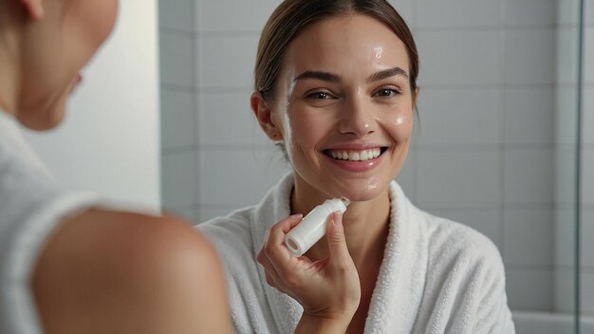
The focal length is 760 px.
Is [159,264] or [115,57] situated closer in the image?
[159,264]

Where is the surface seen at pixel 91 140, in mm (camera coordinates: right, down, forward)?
(-470, -60, 1728)

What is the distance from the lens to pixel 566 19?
4.82 ft

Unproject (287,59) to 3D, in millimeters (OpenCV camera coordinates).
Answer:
(-14, -151, 1057)

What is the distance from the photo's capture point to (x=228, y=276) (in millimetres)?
1120

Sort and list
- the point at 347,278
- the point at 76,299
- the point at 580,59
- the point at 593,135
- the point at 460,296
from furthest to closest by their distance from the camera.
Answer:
the point at 593,135 > the point at 580,59 > the point at 460,296 > the point at 347,278 > the point at 76,299

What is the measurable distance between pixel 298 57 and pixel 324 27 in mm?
55

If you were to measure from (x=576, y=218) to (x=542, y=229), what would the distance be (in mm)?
110

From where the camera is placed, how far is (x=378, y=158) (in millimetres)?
1010

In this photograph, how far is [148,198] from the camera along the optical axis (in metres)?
1.71

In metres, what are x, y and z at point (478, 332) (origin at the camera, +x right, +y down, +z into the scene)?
(0.26, 0.23, 1.07)

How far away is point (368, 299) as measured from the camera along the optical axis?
1.12 metres

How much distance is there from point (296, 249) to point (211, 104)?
772 millimetres

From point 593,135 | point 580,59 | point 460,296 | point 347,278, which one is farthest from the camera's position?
point 593,135

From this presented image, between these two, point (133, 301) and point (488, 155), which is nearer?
point (133, 301)

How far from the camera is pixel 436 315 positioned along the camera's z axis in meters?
1.07

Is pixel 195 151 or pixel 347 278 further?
pixel 195 151

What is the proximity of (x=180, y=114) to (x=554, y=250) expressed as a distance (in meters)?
0.83

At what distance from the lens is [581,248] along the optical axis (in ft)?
5.50

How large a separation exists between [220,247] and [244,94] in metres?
0.47

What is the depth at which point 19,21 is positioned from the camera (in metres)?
0.32

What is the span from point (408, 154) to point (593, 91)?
0.48 meters

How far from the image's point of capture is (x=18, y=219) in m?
0.27
